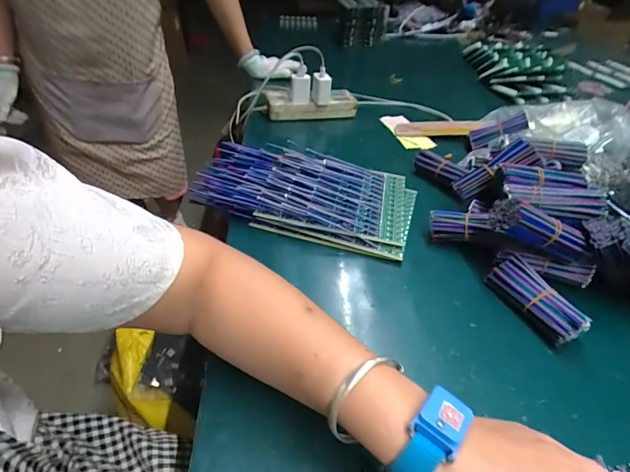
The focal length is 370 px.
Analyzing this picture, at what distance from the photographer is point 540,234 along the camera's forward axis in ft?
1.34

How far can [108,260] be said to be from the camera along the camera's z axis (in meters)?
0.22

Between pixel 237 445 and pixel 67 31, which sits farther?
pixel 67 31

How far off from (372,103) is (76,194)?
2.758ft

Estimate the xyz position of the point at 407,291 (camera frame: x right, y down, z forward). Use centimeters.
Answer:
(10.5, 6.3, 41.7)

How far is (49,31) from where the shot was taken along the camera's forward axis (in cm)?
75.7

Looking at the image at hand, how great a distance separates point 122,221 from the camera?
0.766 ft

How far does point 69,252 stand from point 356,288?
28.8cm

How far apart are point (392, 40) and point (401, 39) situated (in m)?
0.04

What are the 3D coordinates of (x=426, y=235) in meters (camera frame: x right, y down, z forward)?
(0.150, -0.001, 0.500)

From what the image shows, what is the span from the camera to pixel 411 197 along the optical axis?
570 millimetres

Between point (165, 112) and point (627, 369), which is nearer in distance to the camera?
point (627, 369)

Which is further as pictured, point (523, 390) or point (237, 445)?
point (523, 390)

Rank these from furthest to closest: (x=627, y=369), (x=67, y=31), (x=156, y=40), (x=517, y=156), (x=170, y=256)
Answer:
1. (x=156, y=40)
2. (x=67, y=31)
3. (x=517, y=156)
4. (x=627, y=369)
5. (x=170, y=256)

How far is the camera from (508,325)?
0.40m

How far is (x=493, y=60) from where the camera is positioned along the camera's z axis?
1.17 m

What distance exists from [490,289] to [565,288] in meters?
0.09

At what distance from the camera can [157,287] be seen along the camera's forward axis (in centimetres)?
24.8

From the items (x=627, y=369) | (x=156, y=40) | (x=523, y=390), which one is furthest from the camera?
(x=156, y=40)

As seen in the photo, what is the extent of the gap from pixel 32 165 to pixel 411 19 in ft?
7.12

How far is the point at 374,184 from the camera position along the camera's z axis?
56.1cm

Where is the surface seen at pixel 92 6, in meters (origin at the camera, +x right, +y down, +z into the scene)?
(-0.438, -0.454, 0.720)

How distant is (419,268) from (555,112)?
633 mm
